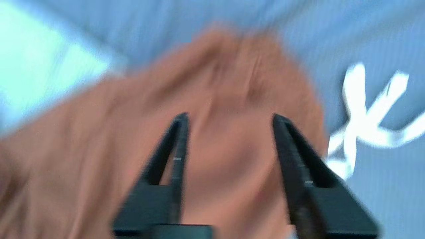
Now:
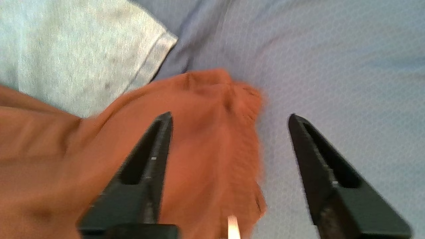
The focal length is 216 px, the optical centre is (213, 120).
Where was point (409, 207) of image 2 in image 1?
out of view
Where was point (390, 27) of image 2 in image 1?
out of view
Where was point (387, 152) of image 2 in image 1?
out of view
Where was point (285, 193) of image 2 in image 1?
out of view
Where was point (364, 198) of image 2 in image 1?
on the gripper
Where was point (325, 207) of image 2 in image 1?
on the gripper
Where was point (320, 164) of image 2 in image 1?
on the gripper
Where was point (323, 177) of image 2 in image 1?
on the gripper
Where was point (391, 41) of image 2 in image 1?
out of view
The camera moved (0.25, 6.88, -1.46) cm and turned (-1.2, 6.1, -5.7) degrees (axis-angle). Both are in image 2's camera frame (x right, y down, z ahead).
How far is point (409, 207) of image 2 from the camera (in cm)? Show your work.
Same point in image 1: out of view, so can't triangulate
Depth: about 26.5 cm
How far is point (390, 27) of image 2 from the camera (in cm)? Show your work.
Same point in image 1: out of view, so can't triangulate
Depth: about 23.7 cm
